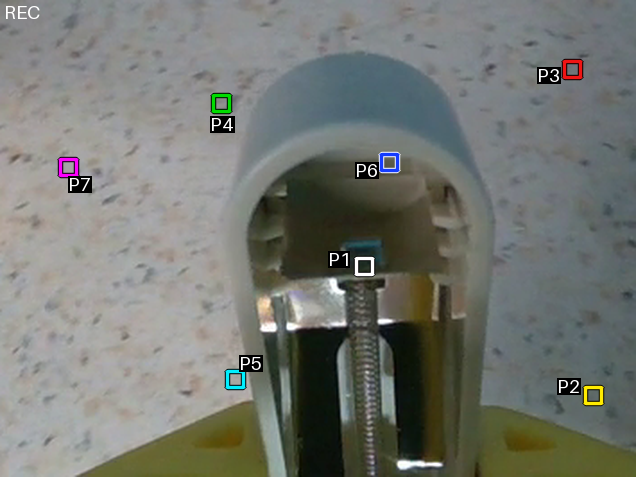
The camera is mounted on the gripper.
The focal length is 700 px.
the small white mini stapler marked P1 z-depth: 64 millimeters
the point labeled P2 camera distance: 143 millimeters
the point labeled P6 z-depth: 62 millimeters
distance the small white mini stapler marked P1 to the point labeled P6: 10 millimeters
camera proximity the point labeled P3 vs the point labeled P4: The point labeled P3
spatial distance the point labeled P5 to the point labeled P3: 104 millimeters
